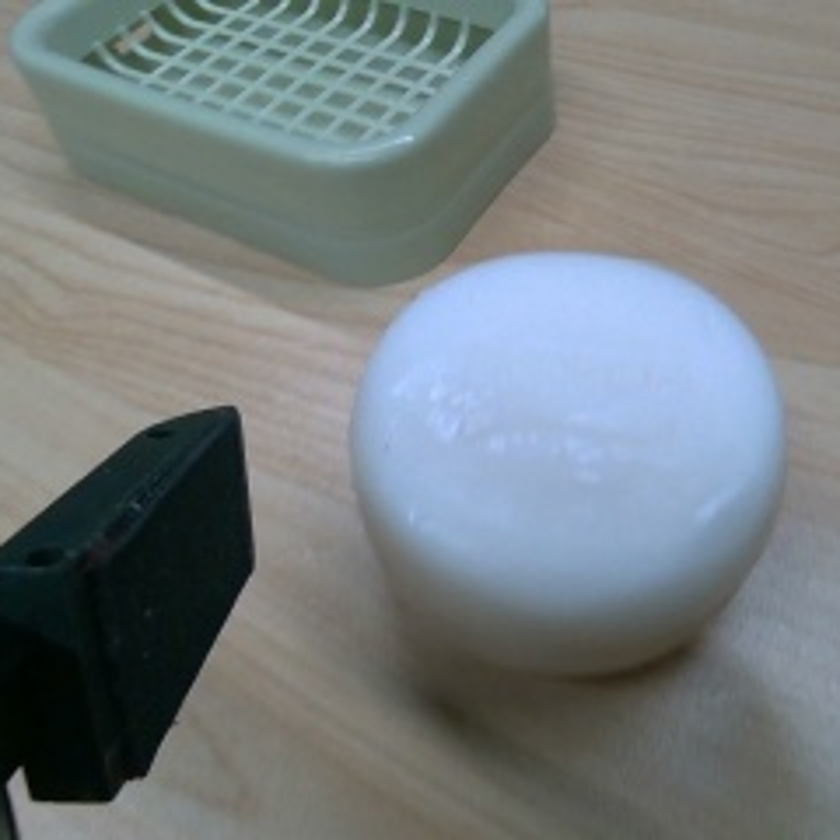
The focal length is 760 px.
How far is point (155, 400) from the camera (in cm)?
16.0
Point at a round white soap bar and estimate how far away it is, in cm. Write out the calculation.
Location: (568, 432)
Opposite edges: (355, 463), (782, 463)
Apparent size = 782 − 355 = 427 px
Physical size ≈ 5.9 cm
Distance from the camera = focal length × physical size ÷ apparent size = 760 × 5.9 ÷ 427 = 10.5 cm
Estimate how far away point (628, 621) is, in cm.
9.9
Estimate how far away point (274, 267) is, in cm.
17.9
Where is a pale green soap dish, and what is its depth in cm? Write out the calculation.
Location: (351, 103)
Opposite edges: (61, 141), (540, 141)
Apparent size = 540 − 61 = 479 px
Physical size ≈ 12.2 cm
Distance from the camera = focal length × physical size ÷ apparent size = 760 × 12.2 ÷ 479 = 19.4 cm
